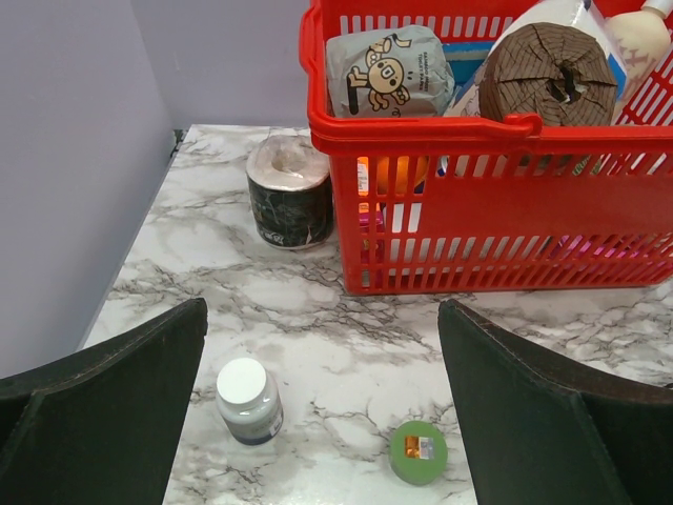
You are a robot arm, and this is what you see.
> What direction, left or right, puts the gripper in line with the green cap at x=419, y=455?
right
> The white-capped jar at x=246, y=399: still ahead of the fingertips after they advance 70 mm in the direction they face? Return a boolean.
false
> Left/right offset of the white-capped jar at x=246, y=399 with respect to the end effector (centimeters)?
left: 6.4 cm
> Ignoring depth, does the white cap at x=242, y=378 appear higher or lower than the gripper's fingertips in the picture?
lower
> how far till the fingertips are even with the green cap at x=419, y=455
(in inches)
0.5 in
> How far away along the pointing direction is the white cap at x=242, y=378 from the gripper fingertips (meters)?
0.052 m
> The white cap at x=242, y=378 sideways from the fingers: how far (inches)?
left: 2.7 in
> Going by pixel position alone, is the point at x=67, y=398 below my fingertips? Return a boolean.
true
